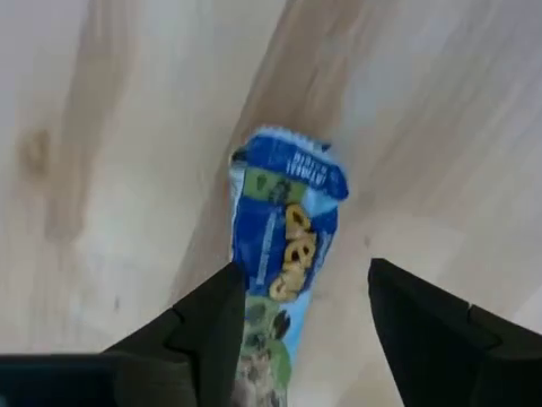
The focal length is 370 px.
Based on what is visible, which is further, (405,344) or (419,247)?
(419,247)

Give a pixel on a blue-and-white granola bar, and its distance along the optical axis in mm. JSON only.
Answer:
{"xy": [288, 232], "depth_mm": 104}

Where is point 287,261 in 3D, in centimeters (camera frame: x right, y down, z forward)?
(0.5, 1.7, 10.6)

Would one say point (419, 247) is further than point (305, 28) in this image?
Yes

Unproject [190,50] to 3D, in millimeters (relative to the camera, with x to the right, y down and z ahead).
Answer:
(-22, -42, 100)

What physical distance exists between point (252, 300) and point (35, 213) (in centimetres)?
7.8

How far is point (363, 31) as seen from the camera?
10.0 centimetres

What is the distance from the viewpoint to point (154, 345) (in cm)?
6.0

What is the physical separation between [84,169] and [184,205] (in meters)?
0.033

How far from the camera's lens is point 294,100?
10.7 cm

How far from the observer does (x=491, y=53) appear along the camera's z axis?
10.4 centimetres

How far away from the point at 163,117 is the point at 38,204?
0.052 meters

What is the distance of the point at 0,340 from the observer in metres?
0.146

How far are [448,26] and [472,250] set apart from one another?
0.080 metres

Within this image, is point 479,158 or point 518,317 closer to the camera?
point 479,158

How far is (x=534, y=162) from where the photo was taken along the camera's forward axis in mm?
121

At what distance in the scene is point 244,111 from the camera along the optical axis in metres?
0.108

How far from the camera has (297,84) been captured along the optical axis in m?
0.105
